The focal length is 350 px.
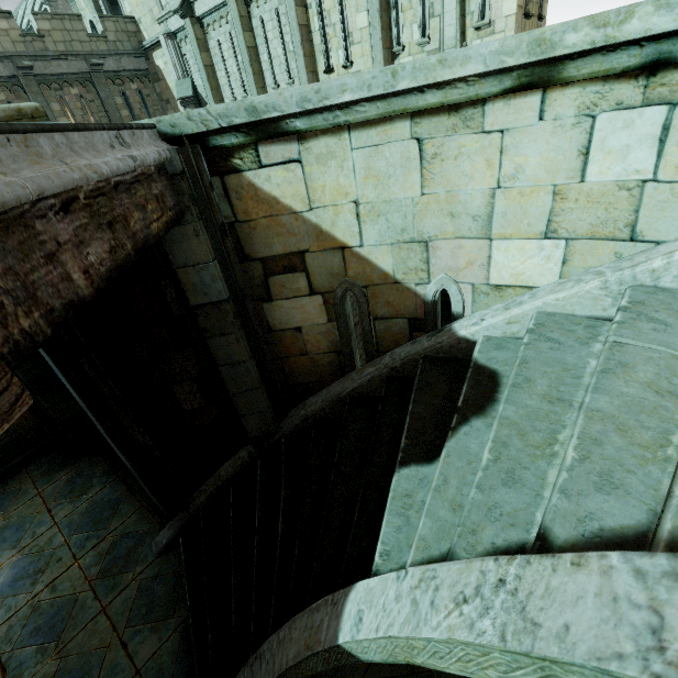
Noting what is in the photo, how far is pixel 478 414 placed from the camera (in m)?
2.26

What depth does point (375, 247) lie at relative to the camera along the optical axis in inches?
131

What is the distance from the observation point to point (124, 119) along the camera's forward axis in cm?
1994

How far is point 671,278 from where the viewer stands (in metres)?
2.06

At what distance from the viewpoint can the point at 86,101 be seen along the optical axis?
18.4 meters

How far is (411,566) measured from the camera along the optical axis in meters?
1.49

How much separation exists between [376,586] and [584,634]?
3.58 feet

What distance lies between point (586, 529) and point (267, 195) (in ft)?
10.3

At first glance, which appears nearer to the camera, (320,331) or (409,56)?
(320,331)

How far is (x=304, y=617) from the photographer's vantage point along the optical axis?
6.92 ft

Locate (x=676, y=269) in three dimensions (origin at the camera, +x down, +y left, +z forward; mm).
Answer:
(-398, -1934, 2033)

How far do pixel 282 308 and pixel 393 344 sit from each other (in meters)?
1.28

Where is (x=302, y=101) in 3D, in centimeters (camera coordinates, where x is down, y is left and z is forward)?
(-180, 27, 267)

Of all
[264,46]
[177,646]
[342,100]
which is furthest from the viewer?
[264,46]

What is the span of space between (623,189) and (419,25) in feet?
43.5

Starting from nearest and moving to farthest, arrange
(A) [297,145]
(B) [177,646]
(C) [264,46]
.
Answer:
(A) [297,145] < (B) [177,646] < (C) [264,46]

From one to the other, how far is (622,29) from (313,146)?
2026 millimetres

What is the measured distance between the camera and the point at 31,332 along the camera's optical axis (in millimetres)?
1145

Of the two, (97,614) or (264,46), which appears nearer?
(97,614)

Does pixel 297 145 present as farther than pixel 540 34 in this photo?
Yes

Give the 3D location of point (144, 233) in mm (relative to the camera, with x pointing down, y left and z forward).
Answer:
(-628, 1156, 2083)

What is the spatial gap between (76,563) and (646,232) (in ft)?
23.1

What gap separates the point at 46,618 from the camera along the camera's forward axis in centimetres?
413
